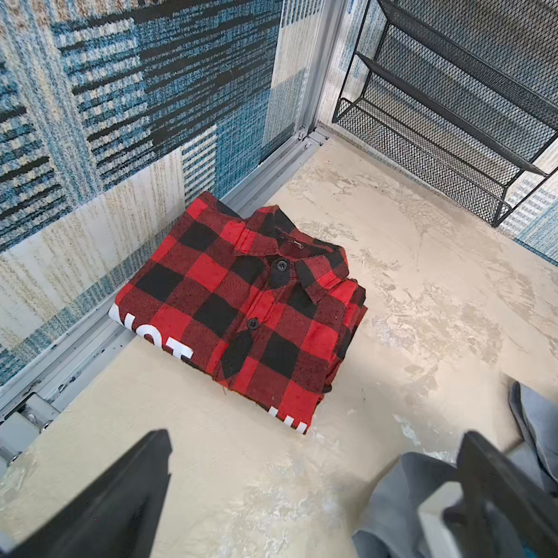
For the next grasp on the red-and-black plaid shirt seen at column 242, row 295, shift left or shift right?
Relative to the gripper, the red-and-black plaid shirt is on the left.
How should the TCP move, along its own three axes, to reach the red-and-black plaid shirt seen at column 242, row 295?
In the end effector's own frame, reaching the red-and-black plaid shirt seen at column 242, row 295 takes a move of 8.0 cm left, 10.5 cm down and 26.1 cm forward.
